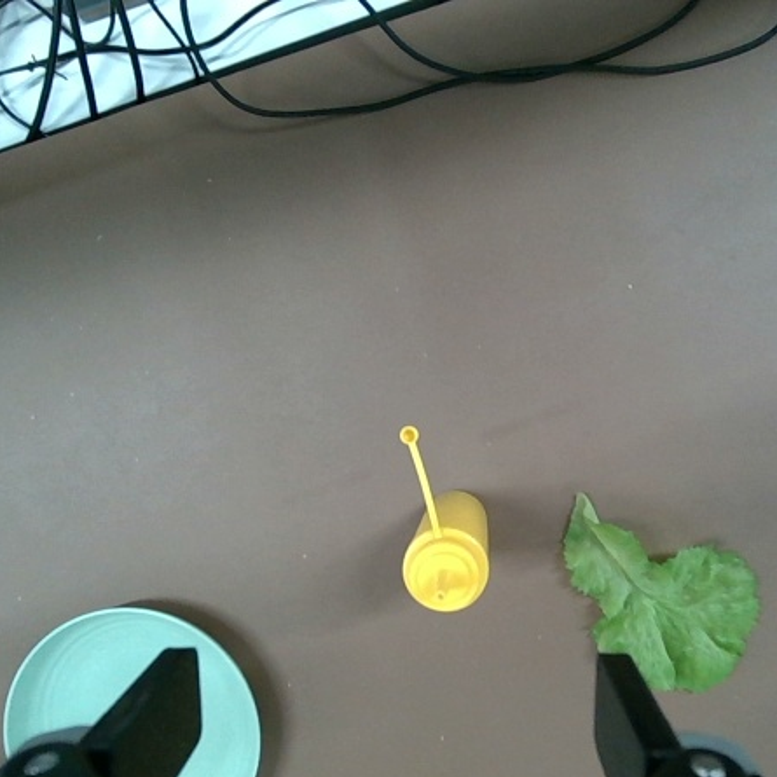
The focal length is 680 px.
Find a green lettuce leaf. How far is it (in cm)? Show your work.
Position in the image: (681, 615)
Endpoints: (570, 572), (744, 640)
Size in the image = sqrt((744 - 570)**2 + (640 - 572)**2) = 187 px
True size ~ 13.8 cm
Distance = focal length * true size / size in the image = 680 * 13.8 / 187 = 50.2 cm
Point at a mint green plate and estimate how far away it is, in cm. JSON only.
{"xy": [88, 662], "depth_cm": 52.4}
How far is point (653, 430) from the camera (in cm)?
49.9
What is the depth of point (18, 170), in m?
0.518
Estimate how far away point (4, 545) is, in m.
0.531
